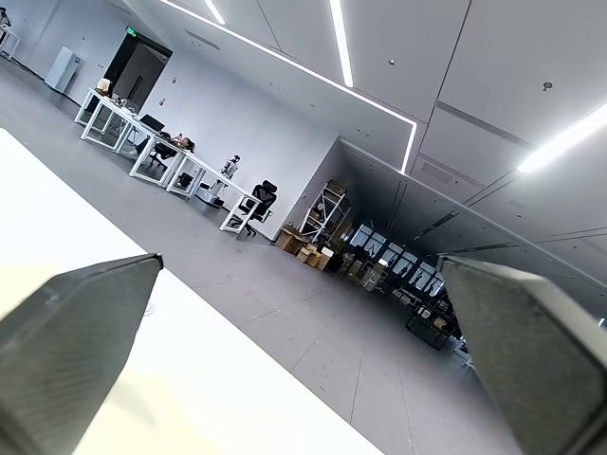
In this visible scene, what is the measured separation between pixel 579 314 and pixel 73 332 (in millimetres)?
114

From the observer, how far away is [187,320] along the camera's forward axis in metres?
0.425

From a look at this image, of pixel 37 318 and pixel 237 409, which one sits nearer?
pixel 37 318

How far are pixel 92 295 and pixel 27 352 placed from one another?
0.015 meters

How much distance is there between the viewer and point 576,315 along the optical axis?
6.7 centimetres

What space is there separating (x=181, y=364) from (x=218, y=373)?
4.9cm

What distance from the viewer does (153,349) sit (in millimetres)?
341

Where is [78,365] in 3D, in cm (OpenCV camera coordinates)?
(-4.7, 2.6, 6.1)

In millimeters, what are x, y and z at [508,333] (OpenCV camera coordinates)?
(52, 23, 73)

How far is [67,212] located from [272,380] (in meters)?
0.461

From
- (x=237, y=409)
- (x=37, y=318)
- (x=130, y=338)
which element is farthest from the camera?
(x=237, y=409)

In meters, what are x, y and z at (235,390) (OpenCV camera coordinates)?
(-0.083, 0.182, 0.359)

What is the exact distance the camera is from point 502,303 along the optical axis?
7.6 centimetres

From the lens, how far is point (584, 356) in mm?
60

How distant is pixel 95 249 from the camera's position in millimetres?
456

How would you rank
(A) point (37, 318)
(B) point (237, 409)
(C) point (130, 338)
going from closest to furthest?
(A) point (37, 318) < (C) point (130, 338) < (B) point (237, 409)

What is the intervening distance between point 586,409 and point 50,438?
110 millimetres

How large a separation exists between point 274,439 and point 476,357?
32.4 centimetres

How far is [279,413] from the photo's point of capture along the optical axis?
1.212 feet

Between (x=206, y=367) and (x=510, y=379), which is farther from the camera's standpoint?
(x=206, y=367)

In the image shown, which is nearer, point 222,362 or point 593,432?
point 593,432

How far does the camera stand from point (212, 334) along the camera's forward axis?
1.424 ft

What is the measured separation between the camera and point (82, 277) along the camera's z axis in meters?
0.063
